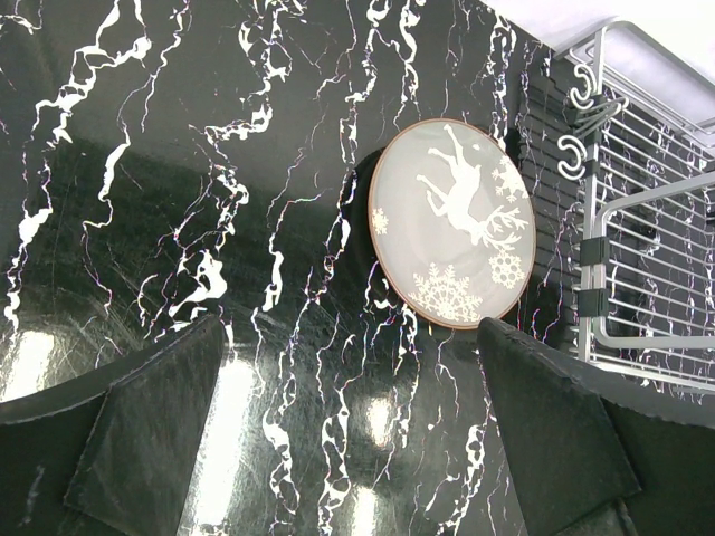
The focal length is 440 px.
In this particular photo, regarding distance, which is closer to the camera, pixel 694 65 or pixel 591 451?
pixel 591 451

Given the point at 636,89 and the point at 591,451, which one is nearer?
the point at 591,451

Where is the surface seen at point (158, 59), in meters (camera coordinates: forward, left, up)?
(0.351, 0.163, 0.173)

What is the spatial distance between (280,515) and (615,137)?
0.600m

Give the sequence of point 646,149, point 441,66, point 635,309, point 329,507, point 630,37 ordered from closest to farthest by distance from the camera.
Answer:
point 329,507 < point 441,66 < point 630,37 < point 635,309 < point 646,149

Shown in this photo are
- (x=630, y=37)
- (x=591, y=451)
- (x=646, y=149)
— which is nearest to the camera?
(x=591, y=451)

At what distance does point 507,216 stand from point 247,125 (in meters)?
0.289

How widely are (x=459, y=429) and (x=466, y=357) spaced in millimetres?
73

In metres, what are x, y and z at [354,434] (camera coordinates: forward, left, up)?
(0.395, 0.004, -0.148)

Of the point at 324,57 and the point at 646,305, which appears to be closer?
the point at 324,57

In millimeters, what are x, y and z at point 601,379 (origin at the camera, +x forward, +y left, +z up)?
(91, -51, -23)

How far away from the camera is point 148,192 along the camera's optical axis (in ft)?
1.105

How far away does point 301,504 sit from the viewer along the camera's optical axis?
1.198 feet

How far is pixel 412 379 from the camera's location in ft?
1.408

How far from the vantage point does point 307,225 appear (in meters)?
0.395

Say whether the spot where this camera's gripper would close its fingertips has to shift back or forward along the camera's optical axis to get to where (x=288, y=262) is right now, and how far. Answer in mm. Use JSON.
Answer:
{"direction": "forward", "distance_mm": 234}

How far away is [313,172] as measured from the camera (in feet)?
1.323

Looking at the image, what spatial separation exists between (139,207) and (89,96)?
3.53 inches

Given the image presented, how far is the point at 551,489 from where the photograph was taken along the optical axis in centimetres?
9.6

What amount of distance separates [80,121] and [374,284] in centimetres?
27.3

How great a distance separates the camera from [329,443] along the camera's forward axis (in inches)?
15.05

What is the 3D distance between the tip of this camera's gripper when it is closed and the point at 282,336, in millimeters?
236

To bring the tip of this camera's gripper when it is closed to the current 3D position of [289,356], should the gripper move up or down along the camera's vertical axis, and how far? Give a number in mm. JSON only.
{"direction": "down", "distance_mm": 53}

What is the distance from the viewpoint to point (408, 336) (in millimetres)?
432

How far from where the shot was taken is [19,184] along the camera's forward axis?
0.299 m

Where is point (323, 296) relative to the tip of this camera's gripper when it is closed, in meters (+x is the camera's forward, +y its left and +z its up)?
(0.246, 0.030, -0.003)

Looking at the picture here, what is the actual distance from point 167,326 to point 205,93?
19.6 cm
